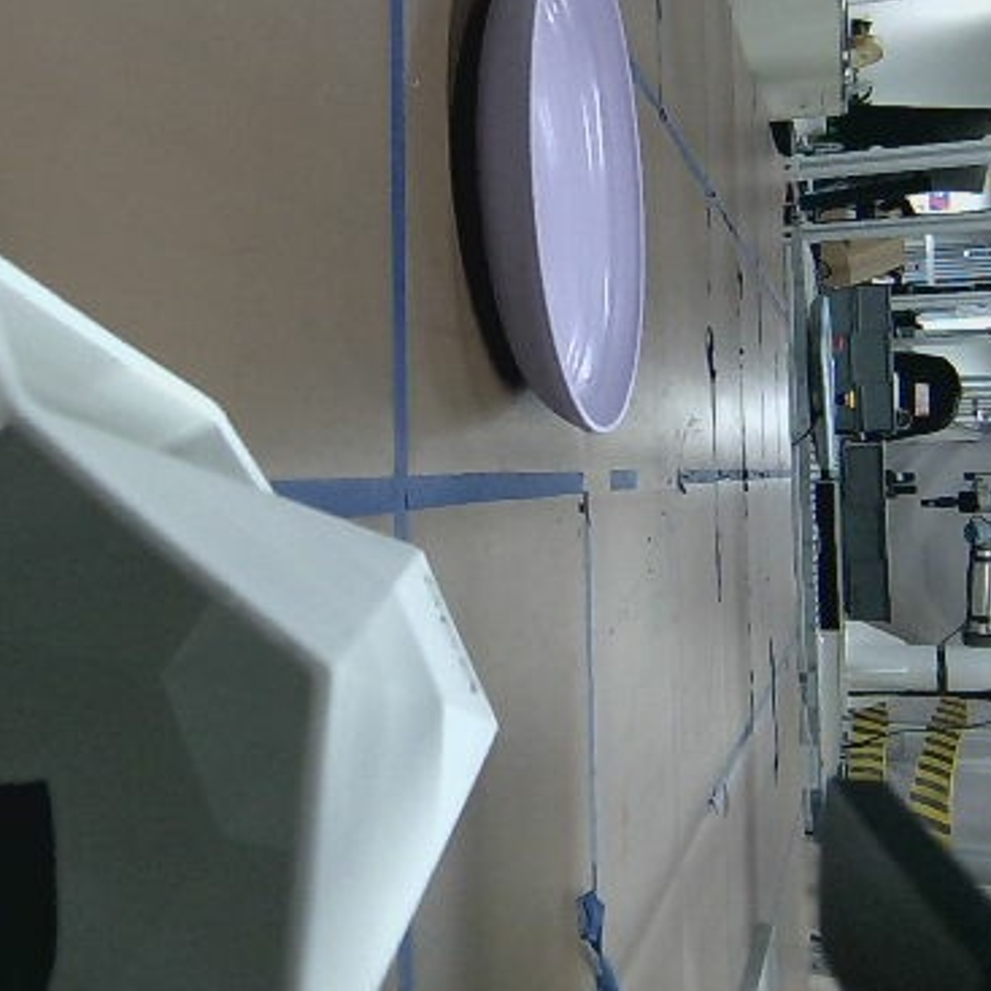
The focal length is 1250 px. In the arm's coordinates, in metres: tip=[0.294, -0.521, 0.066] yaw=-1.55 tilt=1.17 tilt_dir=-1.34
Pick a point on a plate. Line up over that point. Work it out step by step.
Plate: at (557, 128)
Where the gripper would land: (441, 795)
Gap right in the image: about 0.344 m
Gap up in the image: about 0.178 m
Image right, in the arm's axes = (cos(yaw), sin(yaw)) = (cos(-1.55), sin(-1.55)) = (0.021, -1.000)
Image up, in the arm's axes = (-sin(yaw), cos(yaw)) = (1.000, 0.021)
Move = gap right * image right + gap up * image up = 0.344 * (0.021, -1.000) + 0.178 * (1.000, 0.021) = (0.185, -0.340) m
New position = tip + move = (0.294, -0.521) + (0.185, -0.340) = (0.479, -0.861) m
Length of the move = sqrt(0.185^2 + (-0.340)^2) = 0.387 m
Lined up to begin with (within 0.02 m)? 0.387 >= 0.02, so no
